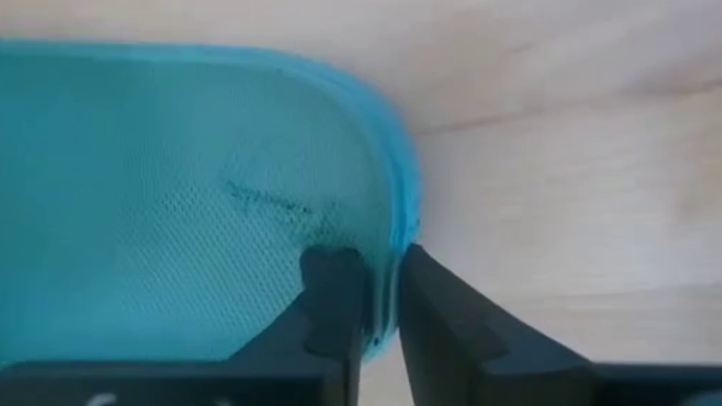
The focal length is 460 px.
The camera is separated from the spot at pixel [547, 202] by 0.116 meters.
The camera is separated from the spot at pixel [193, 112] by 0.114 meters.
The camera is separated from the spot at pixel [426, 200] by 0.121 meters.
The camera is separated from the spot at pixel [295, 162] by 0.115 meters.
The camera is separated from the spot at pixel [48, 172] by 0.121 meters.
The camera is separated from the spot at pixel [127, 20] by 0.124 meters.
